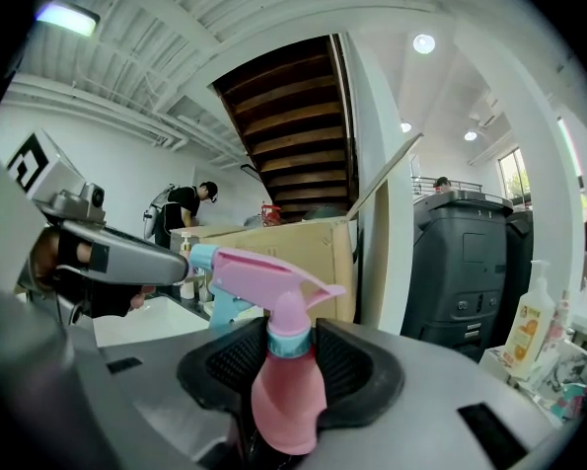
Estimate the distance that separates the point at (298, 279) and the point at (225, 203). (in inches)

127.0 inches

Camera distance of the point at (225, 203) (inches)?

114.4 inches

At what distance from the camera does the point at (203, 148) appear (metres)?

2.258 metres

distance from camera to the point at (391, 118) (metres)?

0.467 metres

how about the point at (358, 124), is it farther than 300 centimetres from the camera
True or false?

False

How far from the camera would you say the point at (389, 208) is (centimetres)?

47.0 centimetres

